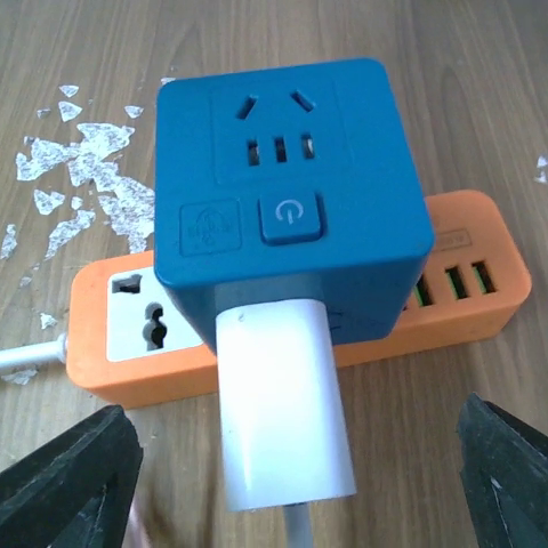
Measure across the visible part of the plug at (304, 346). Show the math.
True size: about 9.7 cm
Endpoints: (272, 70), (323, 498)
Size in the image = sqrt((323 - 272)^2 + (498 - 70)^2) = 431 px
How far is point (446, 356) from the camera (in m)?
0.17
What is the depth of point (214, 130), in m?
0.11
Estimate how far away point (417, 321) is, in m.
0.14
